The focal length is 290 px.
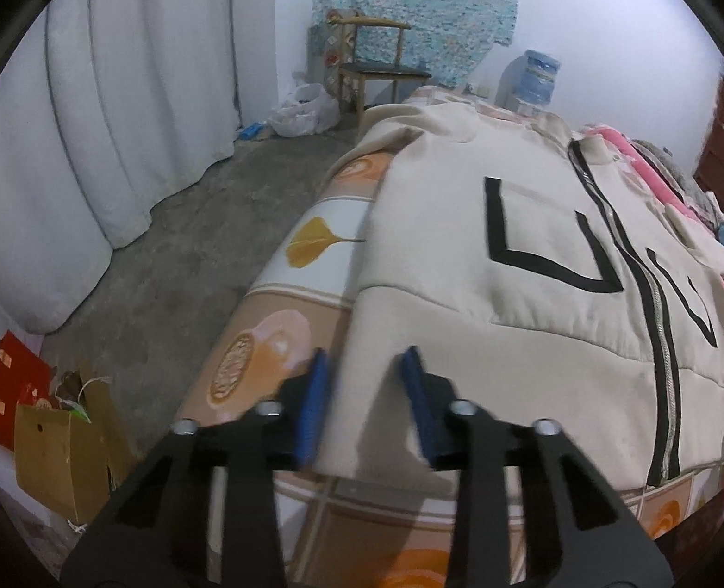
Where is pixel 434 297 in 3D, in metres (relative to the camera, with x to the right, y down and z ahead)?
(0.036, 0.002, 0.138)

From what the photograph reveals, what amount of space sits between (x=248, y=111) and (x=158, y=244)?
3.690 ft

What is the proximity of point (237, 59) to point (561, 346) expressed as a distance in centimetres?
193.6

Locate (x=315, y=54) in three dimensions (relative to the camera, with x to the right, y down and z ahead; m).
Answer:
(-0.328, -1.633, 1.414)

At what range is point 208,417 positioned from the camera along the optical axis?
108 millimetres

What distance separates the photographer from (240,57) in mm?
1124

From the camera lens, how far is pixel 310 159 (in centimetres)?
122.6

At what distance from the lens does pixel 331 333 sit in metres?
0.13

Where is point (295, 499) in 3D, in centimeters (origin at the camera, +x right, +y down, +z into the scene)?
(-2.7, 8.3, 9.1)

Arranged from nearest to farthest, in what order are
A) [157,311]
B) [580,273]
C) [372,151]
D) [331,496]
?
[331,496], [580,273], [372,151], [157,311]

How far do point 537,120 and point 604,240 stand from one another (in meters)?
0.32

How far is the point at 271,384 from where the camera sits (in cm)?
11.9

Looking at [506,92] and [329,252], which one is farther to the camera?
[506,92]

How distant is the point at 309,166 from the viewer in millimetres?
1184

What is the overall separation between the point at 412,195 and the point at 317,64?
2.01m

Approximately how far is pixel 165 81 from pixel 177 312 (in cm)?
94.8

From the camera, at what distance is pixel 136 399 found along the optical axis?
0.53 metres

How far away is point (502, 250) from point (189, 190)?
1317 mm

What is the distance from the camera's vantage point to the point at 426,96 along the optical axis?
433mm

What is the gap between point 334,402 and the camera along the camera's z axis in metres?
0.11

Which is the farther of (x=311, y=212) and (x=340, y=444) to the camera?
(x=311, y=212)

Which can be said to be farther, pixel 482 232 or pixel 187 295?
pixel 187 295

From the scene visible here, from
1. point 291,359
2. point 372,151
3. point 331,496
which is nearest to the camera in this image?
point 331,496
